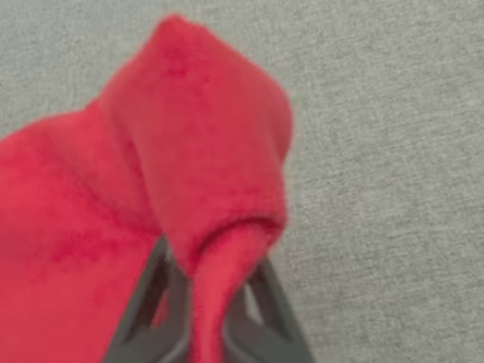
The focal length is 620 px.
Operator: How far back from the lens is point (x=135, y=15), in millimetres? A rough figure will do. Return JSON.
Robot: {"estimate_mm": 290}
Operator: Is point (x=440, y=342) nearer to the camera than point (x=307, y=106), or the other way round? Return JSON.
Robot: {"estimate": "point (x=440, y=342)"}
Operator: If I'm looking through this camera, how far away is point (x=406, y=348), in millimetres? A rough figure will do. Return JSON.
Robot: {"estimate_mm": 177}
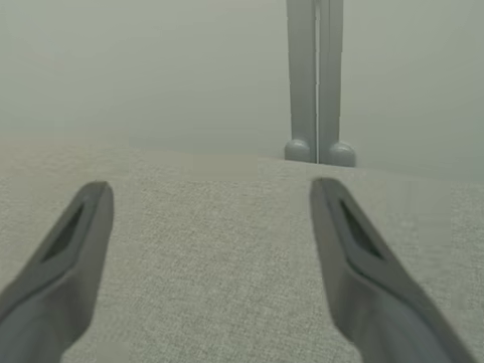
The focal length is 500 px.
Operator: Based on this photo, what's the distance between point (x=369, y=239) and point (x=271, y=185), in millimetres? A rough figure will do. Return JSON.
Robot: {"estimate_mm": 324}
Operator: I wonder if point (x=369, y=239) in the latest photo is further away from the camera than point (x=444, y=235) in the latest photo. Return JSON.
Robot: {"estimate": false}
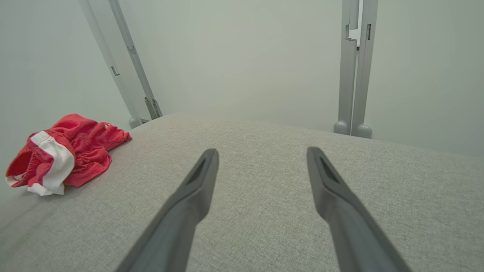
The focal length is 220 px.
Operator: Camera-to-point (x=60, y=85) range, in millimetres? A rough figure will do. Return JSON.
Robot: {"estimate_mm": 773}
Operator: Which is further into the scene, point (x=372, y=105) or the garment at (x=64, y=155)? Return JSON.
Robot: {"estimate": "point (x=372, y=105)"}
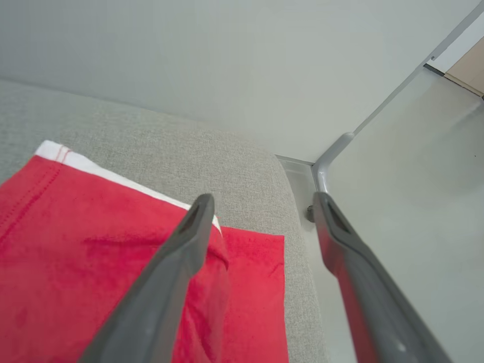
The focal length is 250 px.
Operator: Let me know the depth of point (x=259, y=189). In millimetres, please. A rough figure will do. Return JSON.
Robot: {"estimate_mm": 332}
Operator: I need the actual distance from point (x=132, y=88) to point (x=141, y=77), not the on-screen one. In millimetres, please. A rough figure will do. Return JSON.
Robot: {"estimate_mm": 36}
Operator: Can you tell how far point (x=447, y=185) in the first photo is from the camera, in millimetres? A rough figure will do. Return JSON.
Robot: {"estimate_mm": 203}
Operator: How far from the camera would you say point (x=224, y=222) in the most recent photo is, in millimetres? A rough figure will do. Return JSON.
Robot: {"estimate_mm": 274}
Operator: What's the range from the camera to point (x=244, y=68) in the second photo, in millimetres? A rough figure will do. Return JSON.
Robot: {"estimate_mm": 748}
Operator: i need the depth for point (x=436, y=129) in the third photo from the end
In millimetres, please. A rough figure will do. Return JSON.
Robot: {"estimate_mm": 687}
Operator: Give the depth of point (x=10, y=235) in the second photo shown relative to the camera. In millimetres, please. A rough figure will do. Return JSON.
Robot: {"estimate_mm": 368}
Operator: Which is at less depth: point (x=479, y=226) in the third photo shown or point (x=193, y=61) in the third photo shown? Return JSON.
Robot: {"estimate": "point (x=479, y=226) in the third photo shown"}
